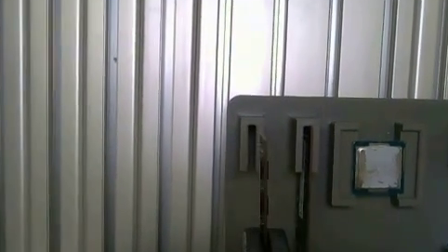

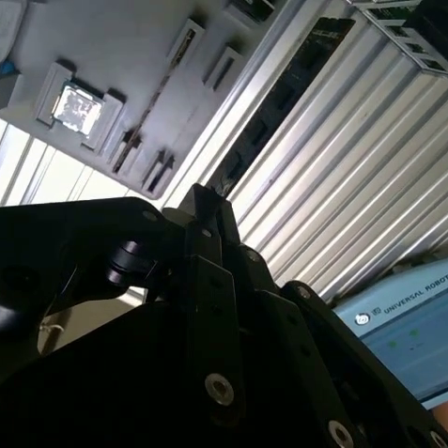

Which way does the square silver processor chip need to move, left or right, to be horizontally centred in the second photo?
right
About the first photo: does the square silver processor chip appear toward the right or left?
right
